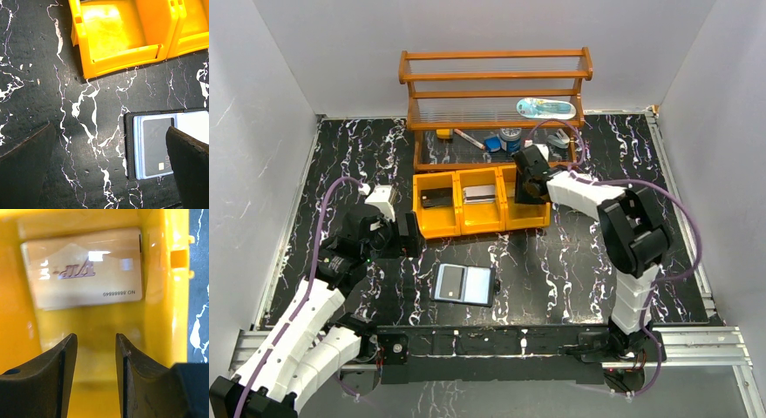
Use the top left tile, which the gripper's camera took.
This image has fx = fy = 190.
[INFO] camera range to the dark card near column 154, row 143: 282mm.
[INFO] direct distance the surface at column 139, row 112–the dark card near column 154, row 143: 52mm.
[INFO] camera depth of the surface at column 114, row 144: 283mm.
